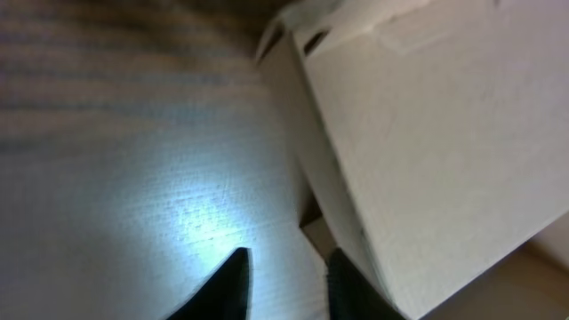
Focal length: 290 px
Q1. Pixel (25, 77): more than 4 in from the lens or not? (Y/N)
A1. Y.

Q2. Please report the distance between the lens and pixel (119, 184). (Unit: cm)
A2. 15.7 cm.

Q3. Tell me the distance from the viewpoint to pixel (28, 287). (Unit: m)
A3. 0.157 m.

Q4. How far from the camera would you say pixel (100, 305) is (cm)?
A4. 17.7 cm.

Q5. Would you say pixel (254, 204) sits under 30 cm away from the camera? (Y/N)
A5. Y.

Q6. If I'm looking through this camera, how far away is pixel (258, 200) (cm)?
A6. 19.5 cm.

